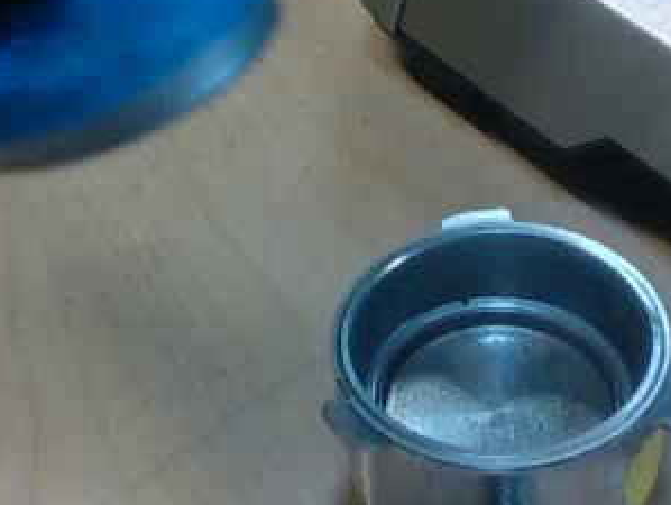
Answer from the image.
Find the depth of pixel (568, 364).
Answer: 258 millimetres
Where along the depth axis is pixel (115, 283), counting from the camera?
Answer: 304 millimetres
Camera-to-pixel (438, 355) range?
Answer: 262 millimetres
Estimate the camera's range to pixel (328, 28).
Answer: 360 millimetres
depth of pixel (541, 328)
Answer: 263 millimetres
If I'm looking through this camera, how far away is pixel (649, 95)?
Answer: 278 millimetres
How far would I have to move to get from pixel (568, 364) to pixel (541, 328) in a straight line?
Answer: 9 millimetres
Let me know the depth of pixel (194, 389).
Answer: 284 millimetres
